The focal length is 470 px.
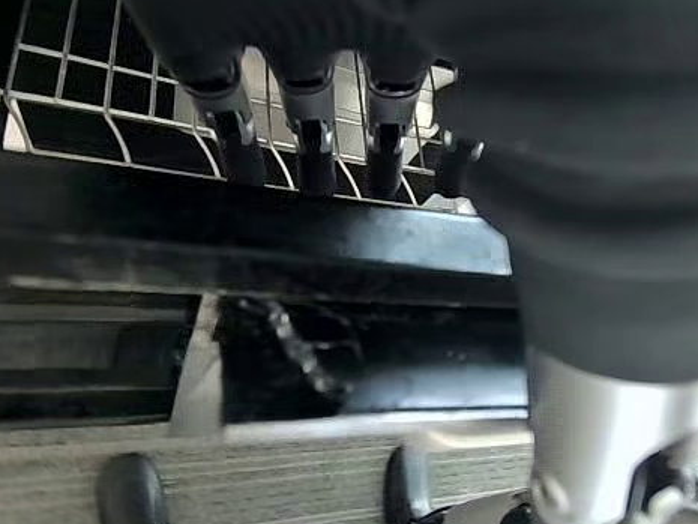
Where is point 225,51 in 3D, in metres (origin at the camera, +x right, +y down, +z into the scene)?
(-0.025, -0.042, 0.098)

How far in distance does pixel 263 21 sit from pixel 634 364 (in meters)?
0.080

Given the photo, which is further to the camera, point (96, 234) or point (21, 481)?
point (21, 481)

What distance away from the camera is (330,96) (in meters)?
0.147

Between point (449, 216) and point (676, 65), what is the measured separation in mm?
68

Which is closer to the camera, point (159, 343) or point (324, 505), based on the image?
point (159, 343)

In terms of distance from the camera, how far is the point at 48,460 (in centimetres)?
54.7

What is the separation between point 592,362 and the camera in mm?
66

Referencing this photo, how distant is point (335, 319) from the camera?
0.366 feet

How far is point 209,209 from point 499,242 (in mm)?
65

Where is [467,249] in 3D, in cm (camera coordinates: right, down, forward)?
(2.8, -0.3, 10.8)

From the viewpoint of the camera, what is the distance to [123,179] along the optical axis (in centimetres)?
9.1

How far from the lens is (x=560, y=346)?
6.8cm

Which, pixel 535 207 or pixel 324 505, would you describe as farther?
pixel 324 505

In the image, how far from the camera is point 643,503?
0.084 meters

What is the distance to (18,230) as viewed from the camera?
3.37 inches

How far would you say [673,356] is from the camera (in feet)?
0.202

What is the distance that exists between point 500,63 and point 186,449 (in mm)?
639

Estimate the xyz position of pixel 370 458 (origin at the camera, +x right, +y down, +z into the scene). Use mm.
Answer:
(29, 287, 669)

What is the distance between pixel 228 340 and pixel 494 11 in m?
0.080

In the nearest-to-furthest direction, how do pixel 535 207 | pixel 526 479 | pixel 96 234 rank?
pixel 535 207, pixel 96 234, pixel 526 479

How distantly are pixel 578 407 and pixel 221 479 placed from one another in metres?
0.617

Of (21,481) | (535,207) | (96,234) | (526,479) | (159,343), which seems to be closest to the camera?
(535,207)
